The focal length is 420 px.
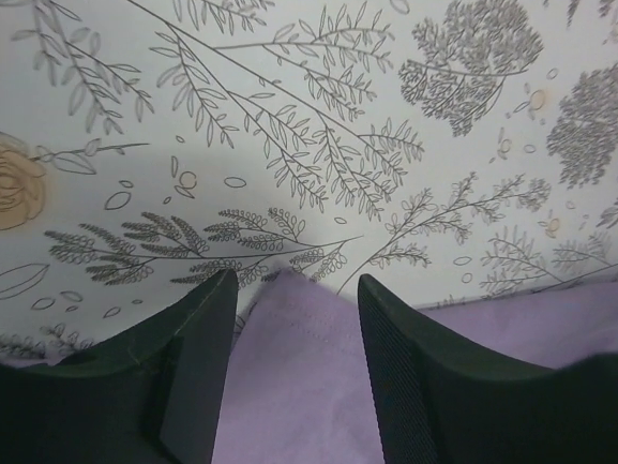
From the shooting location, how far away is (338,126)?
0.159m

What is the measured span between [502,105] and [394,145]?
0.059 m

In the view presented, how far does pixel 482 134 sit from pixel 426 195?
1.50 inches

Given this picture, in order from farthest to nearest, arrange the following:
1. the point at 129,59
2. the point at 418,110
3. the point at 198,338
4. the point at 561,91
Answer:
the point at 561,91, the point at 418,110, the point at 129,59, the point at 198,338

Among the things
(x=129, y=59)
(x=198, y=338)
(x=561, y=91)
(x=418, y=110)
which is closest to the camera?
(x=198, y=338)

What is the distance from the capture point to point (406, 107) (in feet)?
0.554

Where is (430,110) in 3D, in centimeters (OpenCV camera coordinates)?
(5.0, -5.0, 17.4)

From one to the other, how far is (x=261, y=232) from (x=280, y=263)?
0.62 inches

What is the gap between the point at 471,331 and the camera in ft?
0.721

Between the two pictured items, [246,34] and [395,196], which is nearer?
[246,34]

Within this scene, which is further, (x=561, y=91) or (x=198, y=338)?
(x=561, y=91)

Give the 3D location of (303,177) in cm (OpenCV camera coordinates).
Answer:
(-0.2, -2.1, 16.0)

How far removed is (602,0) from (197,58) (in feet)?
0.620

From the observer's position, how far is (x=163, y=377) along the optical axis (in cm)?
7.0

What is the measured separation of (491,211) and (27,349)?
20.3 centimetres

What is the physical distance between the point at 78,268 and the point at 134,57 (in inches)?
2.75

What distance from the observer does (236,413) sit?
0.592 ft

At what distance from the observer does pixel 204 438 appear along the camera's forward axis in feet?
0.330

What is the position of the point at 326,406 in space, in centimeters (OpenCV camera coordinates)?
(0.8, 8.3, 19.9)

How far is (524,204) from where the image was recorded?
215 millimetres

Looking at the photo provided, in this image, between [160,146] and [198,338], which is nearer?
[198,338]

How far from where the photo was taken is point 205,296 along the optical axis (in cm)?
11.2

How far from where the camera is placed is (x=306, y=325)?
181 mm
